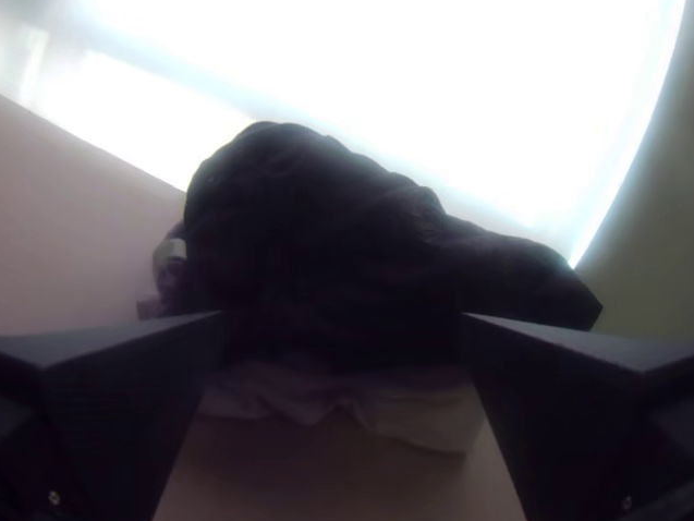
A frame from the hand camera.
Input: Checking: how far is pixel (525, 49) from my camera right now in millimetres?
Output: 583 mm
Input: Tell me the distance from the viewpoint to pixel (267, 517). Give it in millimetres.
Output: 182 mm
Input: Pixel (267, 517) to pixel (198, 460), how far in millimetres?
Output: 54 mm
